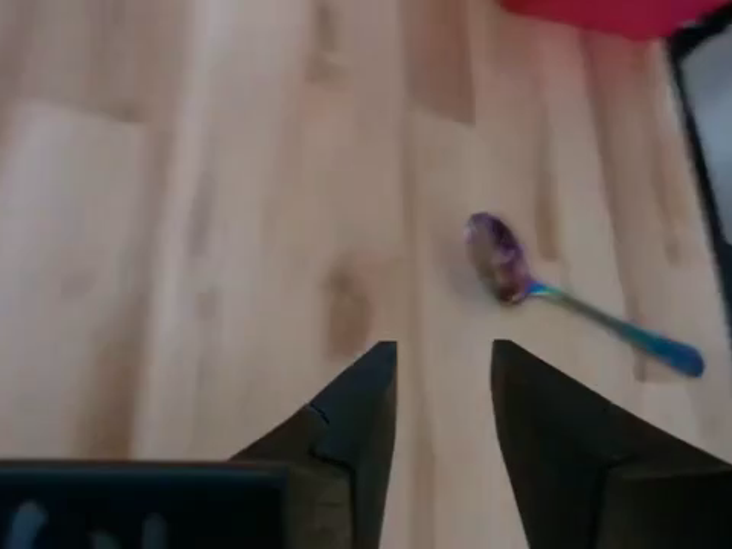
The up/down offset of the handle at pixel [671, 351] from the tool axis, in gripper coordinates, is 7cm down.
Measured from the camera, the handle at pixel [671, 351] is 26cm away.
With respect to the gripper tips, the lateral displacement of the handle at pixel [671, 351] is 13cm right.
